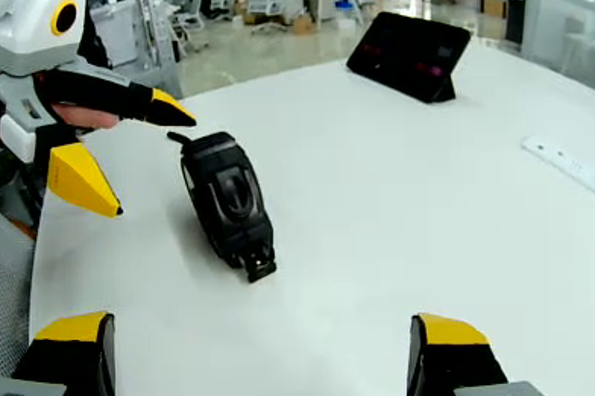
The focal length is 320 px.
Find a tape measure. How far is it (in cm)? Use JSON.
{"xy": [225, 199], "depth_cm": 21.4}
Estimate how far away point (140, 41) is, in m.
1.108
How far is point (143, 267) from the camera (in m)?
0.242
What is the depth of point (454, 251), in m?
0.216
